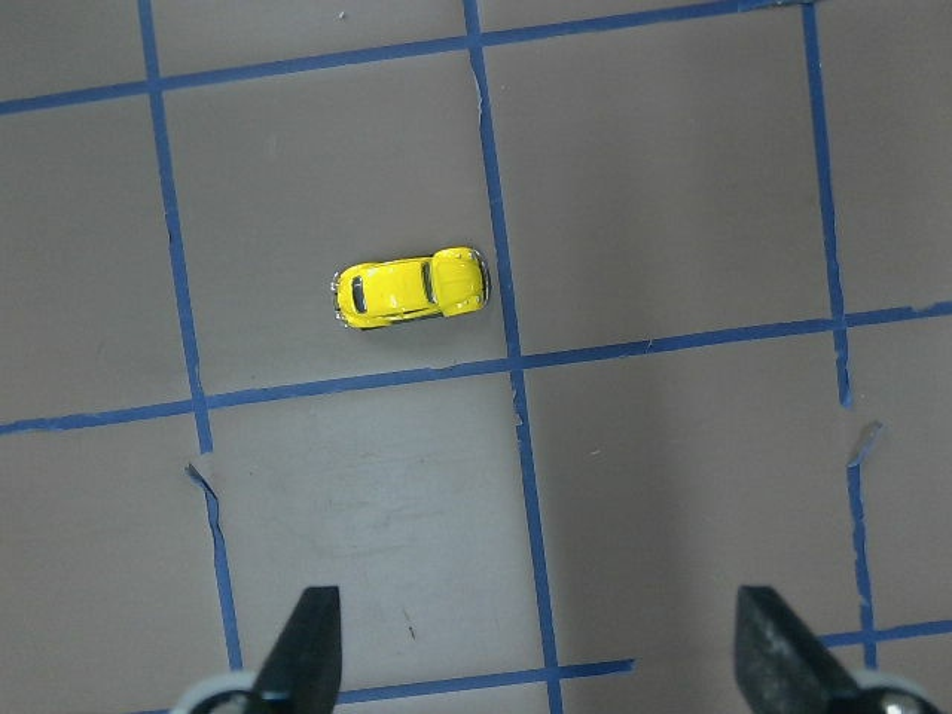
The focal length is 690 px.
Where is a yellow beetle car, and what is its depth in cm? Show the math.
Pixel: (444, 283)
Opposite edges: (335, 303), (489, 274)
Apparent span = √((489 − 335)² + (303 − 274)²) = 157 px
Physical span ≈ 11.2 cm
Distance = focal length × physical span ÷ apparent span = 690 × 11.2 ÷ 157 = 49.2 cm
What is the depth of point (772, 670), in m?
0.128
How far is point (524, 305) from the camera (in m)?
0.515
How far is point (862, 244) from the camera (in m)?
0.507
